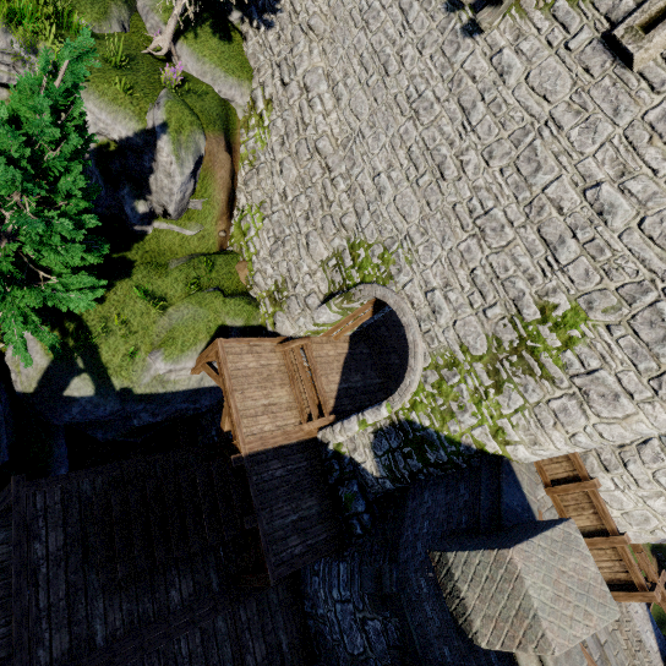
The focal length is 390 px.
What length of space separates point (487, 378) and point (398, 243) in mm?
3814

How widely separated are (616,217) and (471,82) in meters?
4.16

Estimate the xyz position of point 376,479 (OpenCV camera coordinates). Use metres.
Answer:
(1.10, 3.76, 10.47)

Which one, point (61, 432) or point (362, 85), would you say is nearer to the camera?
point (362, 85)

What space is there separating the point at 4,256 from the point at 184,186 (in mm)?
5110

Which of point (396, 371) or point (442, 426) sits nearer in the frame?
point (442, 426)

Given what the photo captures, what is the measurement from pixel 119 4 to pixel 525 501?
17219mm

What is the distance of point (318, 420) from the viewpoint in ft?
37.3

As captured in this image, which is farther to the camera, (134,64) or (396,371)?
(396,371)

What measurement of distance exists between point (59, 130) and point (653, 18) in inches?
358

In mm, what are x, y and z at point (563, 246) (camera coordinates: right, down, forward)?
(4073, -1555, 7096)

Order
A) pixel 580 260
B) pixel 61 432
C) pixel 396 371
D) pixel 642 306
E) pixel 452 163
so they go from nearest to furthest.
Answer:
pixel 642 306, pixel 580 260, pixel 452 163, pixel 61 432, pixel 396 371

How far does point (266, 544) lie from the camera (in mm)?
9343

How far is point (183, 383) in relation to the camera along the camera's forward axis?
1227 cm

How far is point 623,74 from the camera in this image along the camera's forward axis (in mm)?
6372

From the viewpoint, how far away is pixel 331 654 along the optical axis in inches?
418

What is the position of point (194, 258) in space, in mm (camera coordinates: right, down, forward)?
(-4552, -2442, 12435)

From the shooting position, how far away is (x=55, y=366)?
10122 millimetres

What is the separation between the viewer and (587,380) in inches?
273

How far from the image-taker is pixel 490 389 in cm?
815

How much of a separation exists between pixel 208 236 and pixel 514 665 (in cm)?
1271

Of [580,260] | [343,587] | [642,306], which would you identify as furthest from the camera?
[343,587]

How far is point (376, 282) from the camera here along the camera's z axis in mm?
10239
